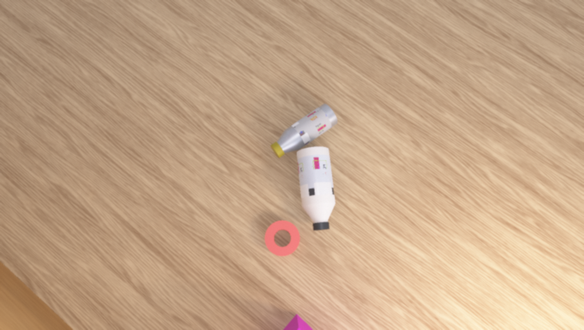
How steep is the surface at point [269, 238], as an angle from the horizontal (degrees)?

1

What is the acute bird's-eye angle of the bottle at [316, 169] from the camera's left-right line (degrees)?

85

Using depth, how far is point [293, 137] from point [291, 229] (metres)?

0.17

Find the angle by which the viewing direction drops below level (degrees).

77

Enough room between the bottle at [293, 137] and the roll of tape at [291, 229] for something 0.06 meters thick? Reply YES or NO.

YES

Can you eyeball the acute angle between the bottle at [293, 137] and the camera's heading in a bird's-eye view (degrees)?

51

